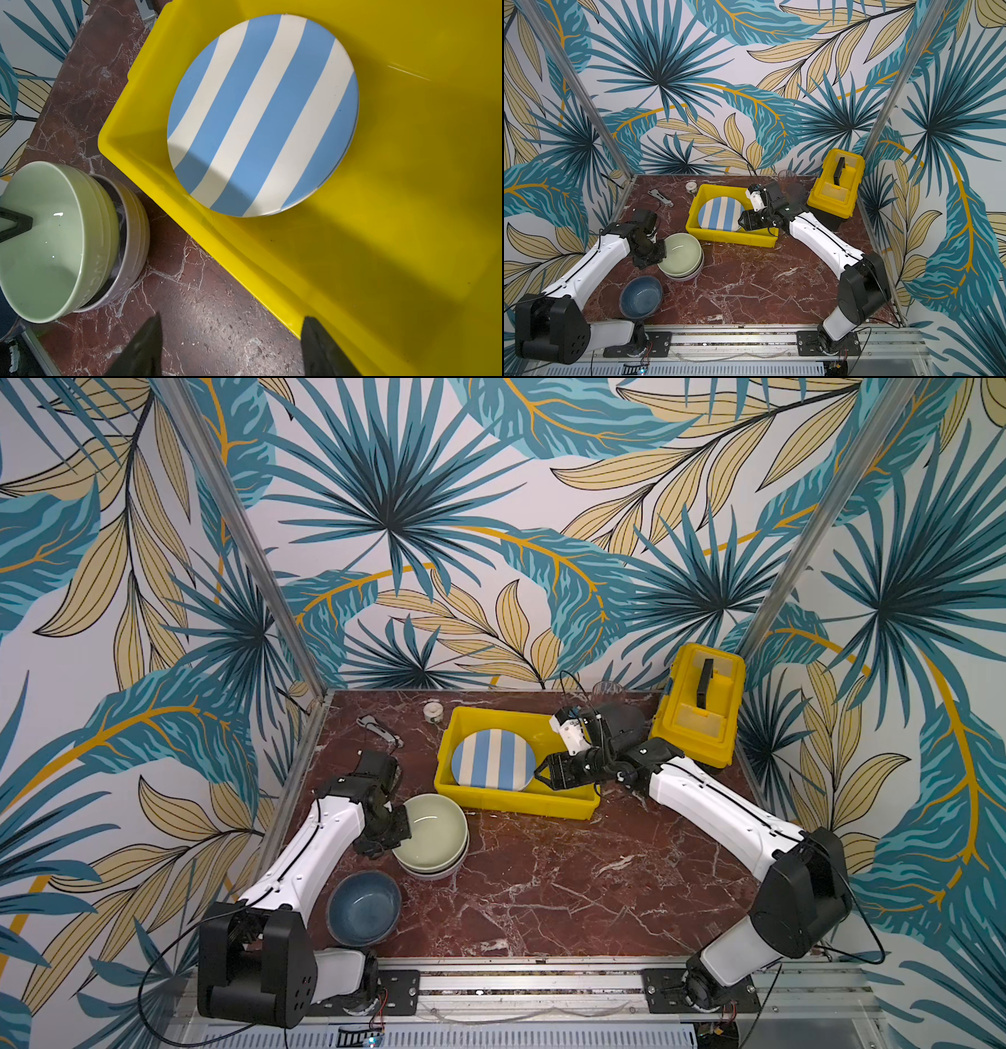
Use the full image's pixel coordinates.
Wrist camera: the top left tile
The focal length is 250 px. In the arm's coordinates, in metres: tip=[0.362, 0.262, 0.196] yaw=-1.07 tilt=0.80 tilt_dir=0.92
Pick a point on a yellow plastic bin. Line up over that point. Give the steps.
Yellow plastic bin: at (456, 199)
Spot straight below the gripper: (274, 294)
Error right in the image ~ 0.143 m
Error up in the image ~ 0.067 m
Image right, in the arm's axes = (cos(yaw), sin(yaw)) = (cos(-1.07), sin(-1.07)) = (0.480, -0.877)
Image up, in the arm's axes = (-sin(yaw), cos(yaw)) = (0.877, 0.480)
Move = error right * image right + error up * image up = 0.143 * (0.480, -0.877) + 0.067 * (0.877, 0.480) = (0.127, -0.093) m
Goal = tip + move = (0.362, 0.262) + (0.127, -0.093) = (0.489, 0.169) m
Length of the move = sqrt(0.127**2 + (-0.093)**2) = 0.157 m
Lined up before moving (within 0.02 m)? 0.157 >= 0.02, so no
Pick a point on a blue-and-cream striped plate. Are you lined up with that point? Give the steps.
Blue-and-cream striped plate: at (264, 116)
Spot straight below the gripper: (274, 294)
Error right in the image ~ -0.012 m
Error up in the image ~ 0.153 m
Image right, in the arm's axes = (cos(yaw), sin(yaw)) = (cos(-1.07), sin(-1.07)) = (0.480, -0.877)
Image up, in the arm's axes = (-sin(yaw), cos(yaw)) = (0.877, 0.480)
Move = error right * image right + error up * image up = -0.012 * (0.480, -0.877) + 0.153 * (0.877, 0.480) = (0.128, 0.084) m
Goal = tip + move = (0.362, 0.262) + (0.128, 0.084) = (0.490, 0.346) m
Length of the move = sqrt(0.128**2 + 0.084**2) = 0.153 m
Lined up (within 0.02 m)? 0.153 >= 0.02, so no
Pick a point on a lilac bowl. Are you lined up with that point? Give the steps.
Lilac bowl: at (134, 239)
Spot straight below the gripper: (274, 294)
Error right in the image ~ -0.170 m
Error up in the image ~ 0.043 m
Image right, in the arm's axes = (cos(yaw), sin(yaw)) = (cos(-1.07), sin(-1.07)) = (0.480, -0.877)
Image up, in the arm's axes = (-sin(yaw), cos(yaw)) = (0.877, 0.480)
Move = error right * image right + error up * image up = -0.170 * (0.480, -0.877) + 0.043 * (0.877, 0.480) = (-0.044, 0.170) m
Goal = tip + move = (0.362, 0.262) + (-0.044, 0.170) = (0.318, 0.432) m
Length of the move = sqrt((-0.044)**2 + 0.170**2) = 0.176 m
Lined up (within 0.02 m)? 0.176 >= 0.02, so no
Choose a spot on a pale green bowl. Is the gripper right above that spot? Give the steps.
Pale green bowl: at (46, 245)
Spot straight below the gripper: (274, 294)
Error right in the image ~ -0.298 m
Error up in the image ~ 0.037 m
Image right, in the arm's axes = (cos(yaw), sin(yaw)) = (cos(-1.07), sin(-1.07)) = (0.480, -0.877)
Image up, in the arm's axes = (-sin(yaw), cos(yaw)) = (0.877, 0.480)
Move = error right * image right + error up * image up = -0.298 * (0.480, -0.877) + 0.037 * (0.877, 0.480) = (-0.111, 0.279) m
Goal = tip + move = (0.362, 0.262) + (-0.111, 0.279) = (0.251, 0.541) m
Length of the move = sqrt((-0.111)**2 + 0.279**2) = 0.300 m
Lined up (within 0.02 m)? 0.300 >= 0.02, so no
